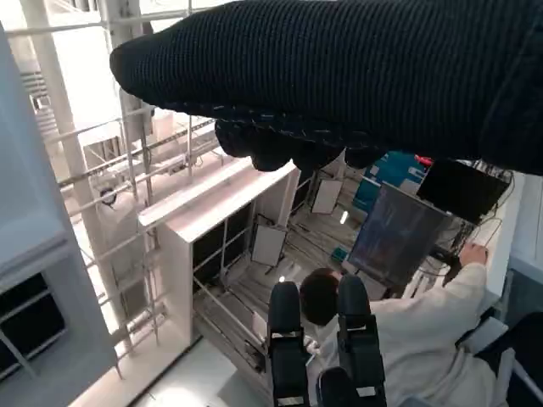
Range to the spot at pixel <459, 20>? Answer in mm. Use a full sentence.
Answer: The camera is separated from the spot at pixel <459, 20> by 54 mm.
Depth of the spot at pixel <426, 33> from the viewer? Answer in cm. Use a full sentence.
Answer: In camera coordinates, the spot at pixel <426, 33> has a depth of 5.7 cm.
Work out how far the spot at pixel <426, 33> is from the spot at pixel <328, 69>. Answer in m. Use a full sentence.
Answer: A straight line from the spot at pixel <426, 33> to the spot at pixel <328, 69> would be 0.017 m long.
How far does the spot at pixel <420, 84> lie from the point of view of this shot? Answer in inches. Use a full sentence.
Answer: The range from the camera to the spot at pixel <420, 84> is 2.3 in.
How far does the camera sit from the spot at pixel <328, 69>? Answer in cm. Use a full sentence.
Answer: From the viewpoint of this photo, the spot at pixel <328, 69> is 6.4 cm away.
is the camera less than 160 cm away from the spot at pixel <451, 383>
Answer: Yes.
